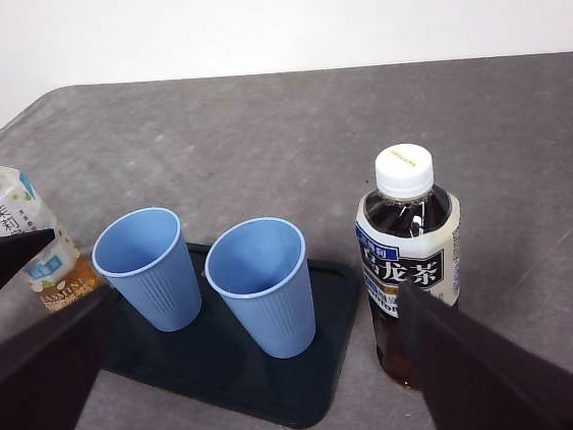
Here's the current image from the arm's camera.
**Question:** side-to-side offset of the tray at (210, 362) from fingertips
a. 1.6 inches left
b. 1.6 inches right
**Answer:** a

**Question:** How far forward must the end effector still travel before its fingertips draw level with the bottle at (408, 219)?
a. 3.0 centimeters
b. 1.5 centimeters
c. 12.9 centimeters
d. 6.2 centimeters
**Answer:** c

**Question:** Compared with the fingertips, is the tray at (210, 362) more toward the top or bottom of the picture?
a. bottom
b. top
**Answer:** a

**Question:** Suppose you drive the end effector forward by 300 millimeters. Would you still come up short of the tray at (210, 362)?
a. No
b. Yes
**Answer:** a

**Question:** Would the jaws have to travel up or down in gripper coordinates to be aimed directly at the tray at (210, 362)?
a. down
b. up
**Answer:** a

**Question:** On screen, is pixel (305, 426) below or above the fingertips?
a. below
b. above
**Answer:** a

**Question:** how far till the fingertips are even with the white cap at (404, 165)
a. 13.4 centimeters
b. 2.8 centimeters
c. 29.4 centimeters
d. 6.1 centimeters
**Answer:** a

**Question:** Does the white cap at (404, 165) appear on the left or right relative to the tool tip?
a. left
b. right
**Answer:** b

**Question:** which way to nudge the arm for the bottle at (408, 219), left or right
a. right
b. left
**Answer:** a

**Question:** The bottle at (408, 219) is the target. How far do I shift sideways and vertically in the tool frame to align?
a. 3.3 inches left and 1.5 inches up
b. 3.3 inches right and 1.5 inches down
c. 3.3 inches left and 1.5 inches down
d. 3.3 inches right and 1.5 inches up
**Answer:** b

